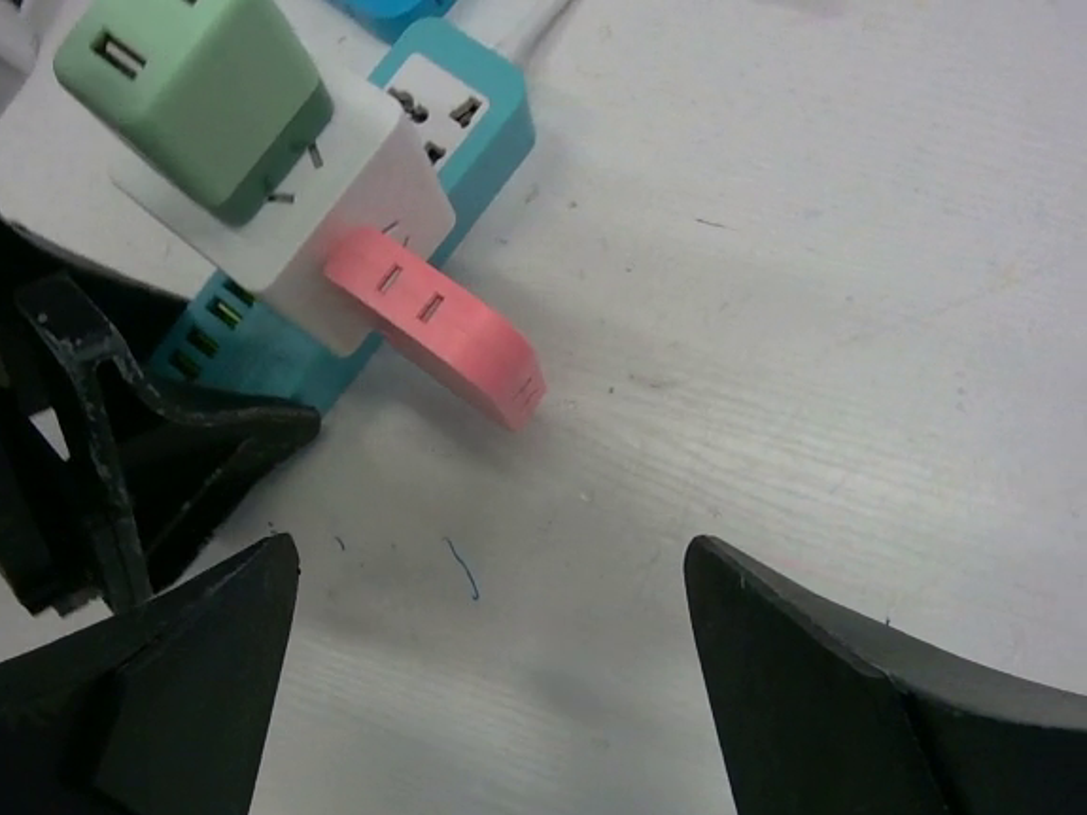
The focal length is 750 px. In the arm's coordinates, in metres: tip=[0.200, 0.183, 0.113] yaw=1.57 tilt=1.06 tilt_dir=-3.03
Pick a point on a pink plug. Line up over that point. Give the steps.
Pink plug: at (445, 331)
Spot straight below the gripper: (552, 570)
Gap right in the image ≈ -0.013 m
Gap up in the image ≈ 0.051 m
Image right, in the arm's axes = (cos(yaw), sin(yaw)) = (cos(1.57), sin(1.57)) = (0.001, 1.000)
Image up, in the arm's axes = (-sin(yaw), cos(yaw)) = (-1.000, 0.001)
Move = gap right × image right + gap up × image up = -0.013 × (0.001, 1.000) + 0.051 × (-1.000, 0.001) = (-0.051, -0.013) m
New position = tip + move = (0.200, 0.183) + (-0.051, -0.013) = (0.149, 0.170) m
Distance to move = √((-0.051)² + (-0.013)²) = 0.053 m
Lined up before the move (within 0.02 m)? 0.053 ≥ 0.02, so no
